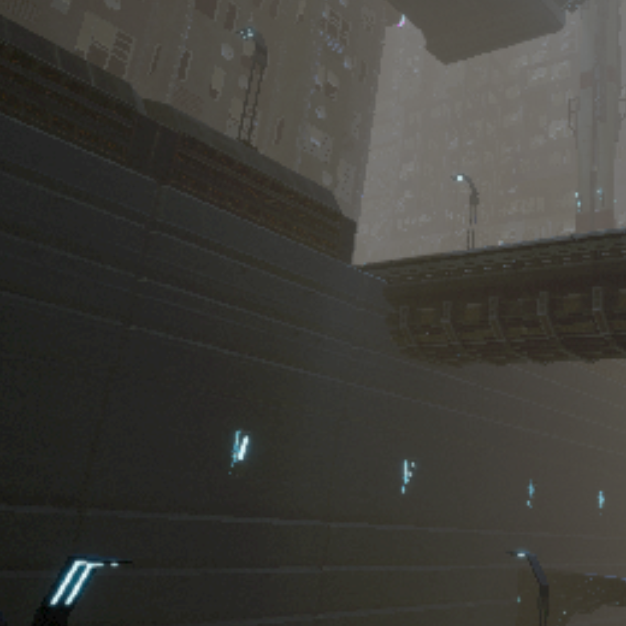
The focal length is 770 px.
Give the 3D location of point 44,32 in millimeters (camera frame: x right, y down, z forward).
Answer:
(-7983, -8730, 25062)

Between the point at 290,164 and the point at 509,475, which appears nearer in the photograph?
the point at 509,475

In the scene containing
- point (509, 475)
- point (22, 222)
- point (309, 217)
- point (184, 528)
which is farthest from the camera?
point (509, 475)

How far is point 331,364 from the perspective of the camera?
18.7 meters

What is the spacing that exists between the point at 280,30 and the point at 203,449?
76.6ft

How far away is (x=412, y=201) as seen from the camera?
75.9 m

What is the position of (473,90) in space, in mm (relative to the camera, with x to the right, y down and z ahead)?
(15970, -22336, 73686)

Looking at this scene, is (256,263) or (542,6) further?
(542,6)

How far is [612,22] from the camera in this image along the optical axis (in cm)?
4132

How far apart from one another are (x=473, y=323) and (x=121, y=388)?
798cm

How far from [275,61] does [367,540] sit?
22.1m

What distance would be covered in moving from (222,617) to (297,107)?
2157 centimetres

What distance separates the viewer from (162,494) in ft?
51.6

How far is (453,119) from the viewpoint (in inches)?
2935

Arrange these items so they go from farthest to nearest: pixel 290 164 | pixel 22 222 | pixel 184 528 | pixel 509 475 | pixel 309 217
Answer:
pixel 290 164 > pixel 509 475 > pixel 309 217 > pixel 184 528 > pixel 22 222

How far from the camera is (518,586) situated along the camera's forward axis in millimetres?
23805

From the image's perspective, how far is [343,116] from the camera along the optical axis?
113ft

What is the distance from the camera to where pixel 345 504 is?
752 inches

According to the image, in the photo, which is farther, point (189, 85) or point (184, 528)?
point (189, 85)

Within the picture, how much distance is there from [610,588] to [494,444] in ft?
17.0

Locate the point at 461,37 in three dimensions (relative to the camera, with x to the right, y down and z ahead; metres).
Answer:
(6.34, -11.90, 31.58)

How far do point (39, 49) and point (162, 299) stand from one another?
507 cm

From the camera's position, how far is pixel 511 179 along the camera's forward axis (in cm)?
6767
